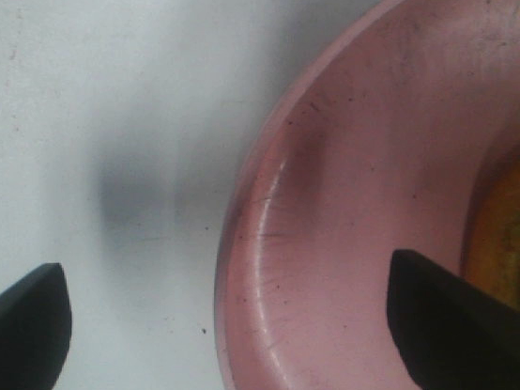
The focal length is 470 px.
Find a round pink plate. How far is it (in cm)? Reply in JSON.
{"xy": [341, 241], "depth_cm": 16.2}
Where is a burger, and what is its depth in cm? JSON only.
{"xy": [503, 231], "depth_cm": 15.4}
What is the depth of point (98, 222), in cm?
15.9
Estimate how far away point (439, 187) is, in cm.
16.0
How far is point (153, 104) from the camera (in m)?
0.152
